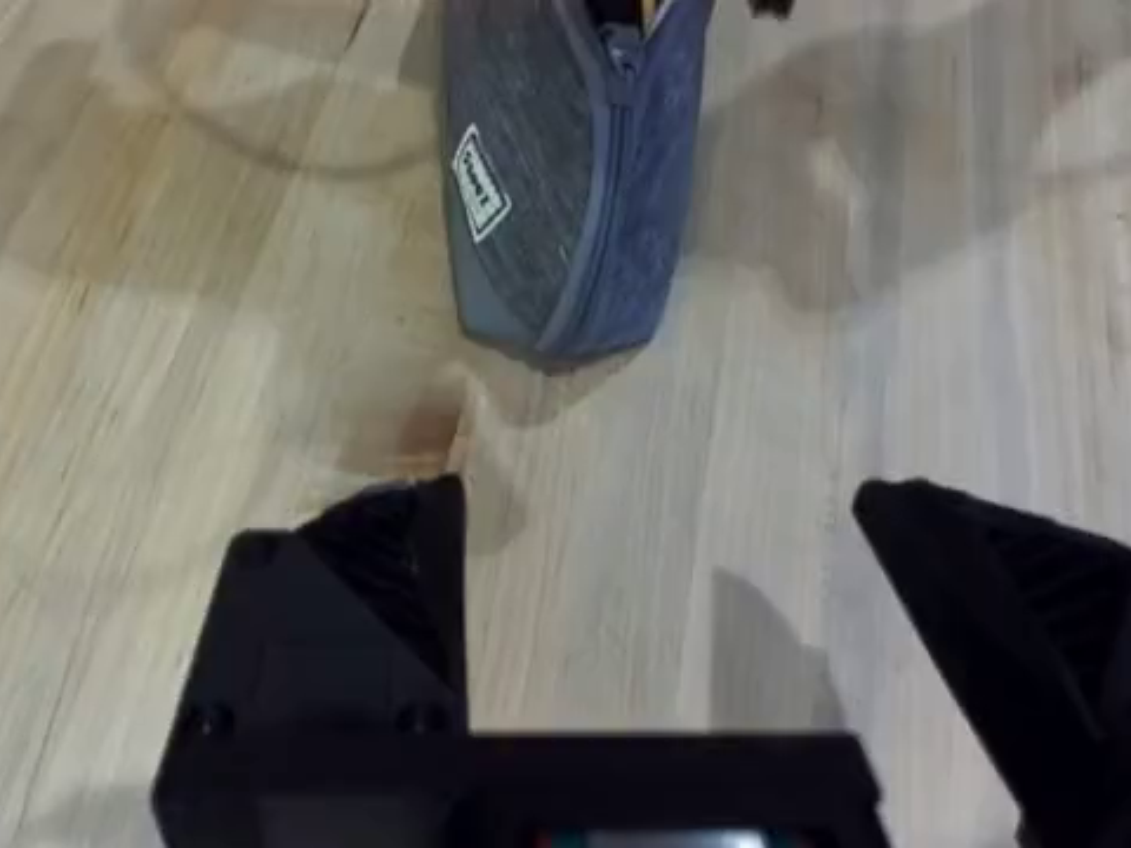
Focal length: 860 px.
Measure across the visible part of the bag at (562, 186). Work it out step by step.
Physical size ≈ 8.9 cm
Opposite edges: (444, 186), (691, 186)
Apparent size = 691 − 444 = 247 px
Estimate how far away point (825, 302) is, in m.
0.35
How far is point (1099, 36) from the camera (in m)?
0.42
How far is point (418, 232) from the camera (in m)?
0.34
